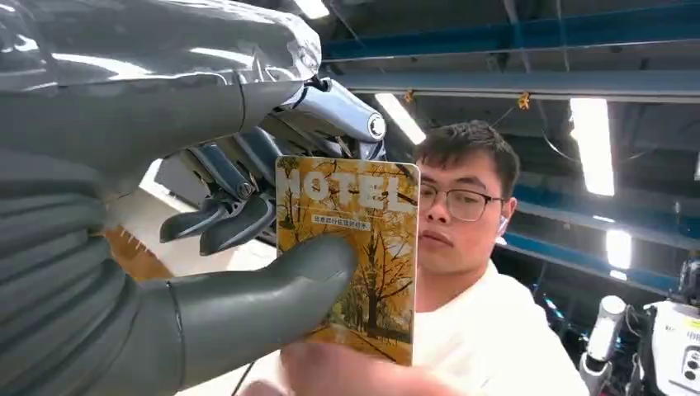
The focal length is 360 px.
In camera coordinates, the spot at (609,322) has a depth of 156.9 centimeters.
